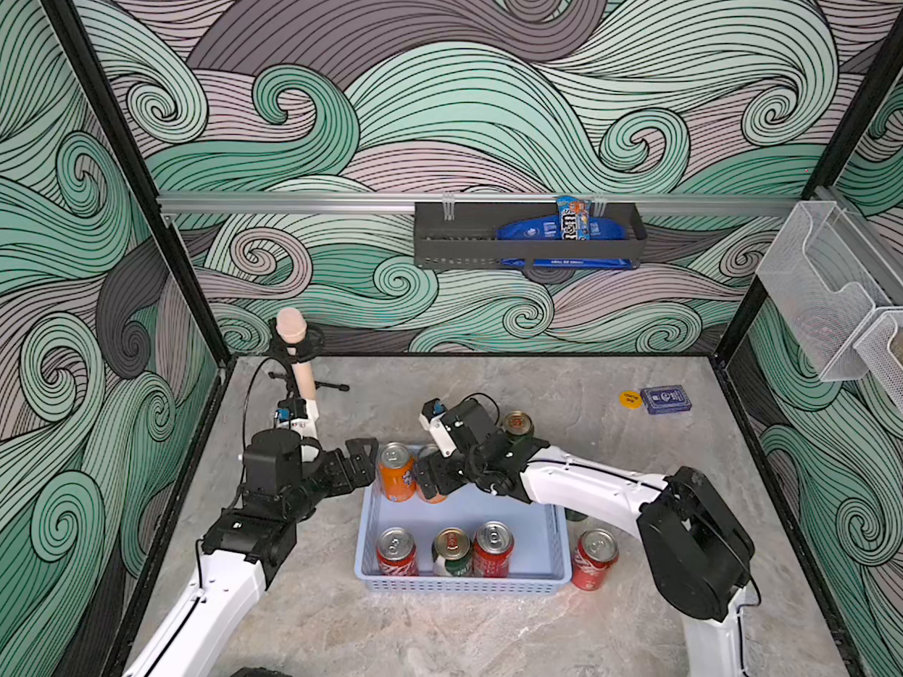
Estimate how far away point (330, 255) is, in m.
1.07
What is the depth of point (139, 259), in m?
0.96
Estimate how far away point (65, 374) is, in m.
0.77
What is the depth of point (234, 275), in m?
1.12
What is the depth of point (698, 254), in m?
1.08
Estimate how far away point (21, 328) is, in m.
0.69
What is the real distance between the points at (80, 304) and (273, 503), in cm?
48.8
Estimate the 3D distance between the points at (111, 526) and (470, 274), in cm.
80.0
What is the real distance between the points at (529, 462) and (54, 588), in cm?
69.1
